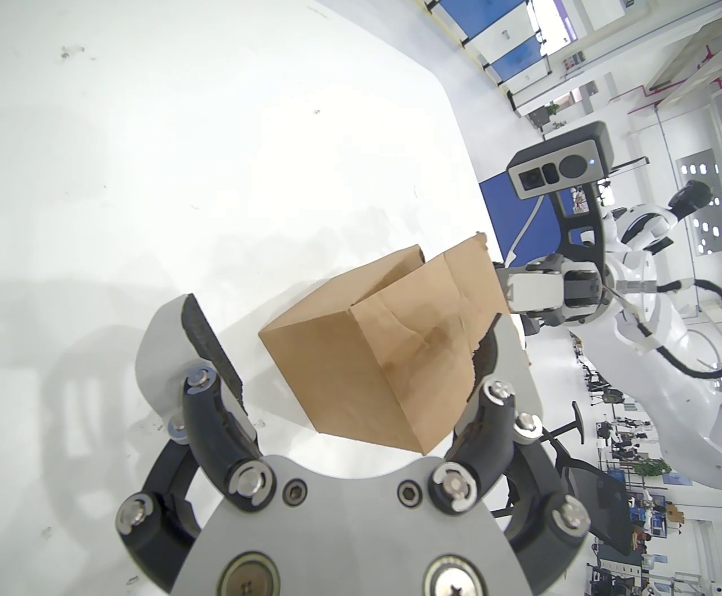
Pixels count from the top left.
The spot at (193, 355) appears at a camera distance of 8.7 centimetres.
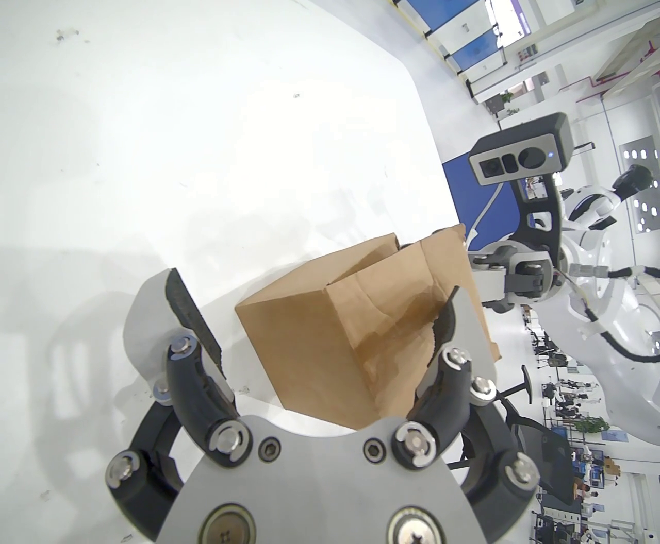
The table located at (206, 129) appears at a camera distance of 16.4 centimetres.
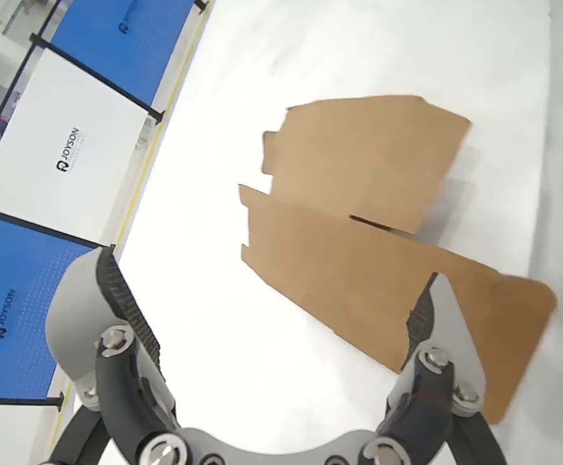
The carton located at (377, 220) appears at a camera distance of 16.6 centimetres.
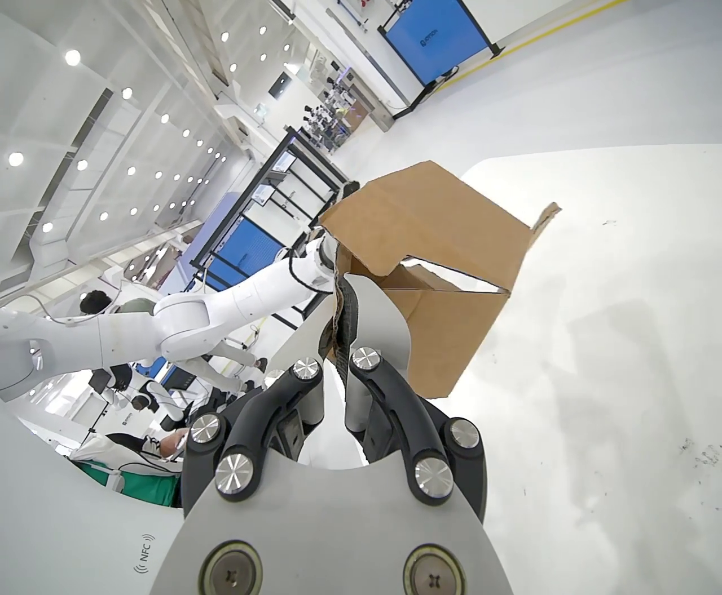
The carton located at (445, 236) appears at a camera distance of 14.7 centimetres.
